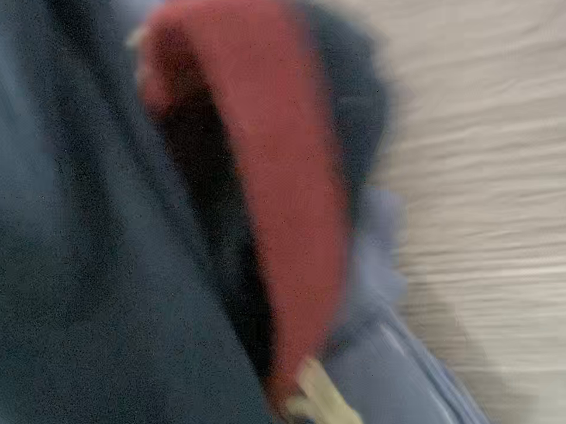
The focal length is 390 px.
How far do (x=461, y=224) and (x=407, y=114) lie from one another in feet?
0.113

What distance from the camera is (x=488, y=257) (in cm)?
11.7

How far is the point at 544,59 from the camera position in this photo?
0.105 metres

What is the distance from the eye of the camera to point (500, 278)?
117mm

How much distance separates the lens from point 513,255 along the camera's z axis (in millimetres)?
115

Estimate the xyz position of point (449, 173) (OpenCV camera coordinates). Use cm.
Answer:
(4.8, -1.0, 11.5)

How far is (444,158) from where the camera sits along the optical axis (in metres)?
0.114

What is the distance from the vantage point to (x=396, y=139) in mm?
115

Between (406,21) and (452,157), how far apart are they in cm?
3.8

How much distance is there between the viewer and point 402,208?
0.391 ft

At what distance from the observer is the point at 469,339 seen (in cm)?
12.3

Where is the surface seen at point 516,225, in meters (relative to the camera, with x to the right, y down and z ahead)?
(0.067, 0.004, 0.114)

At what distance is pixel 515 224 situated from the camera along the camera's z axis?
11.4 centimetres

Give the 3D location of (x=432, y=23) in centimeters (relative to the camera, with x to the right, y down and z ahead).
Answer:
(4.0, -4.8, 10.9)
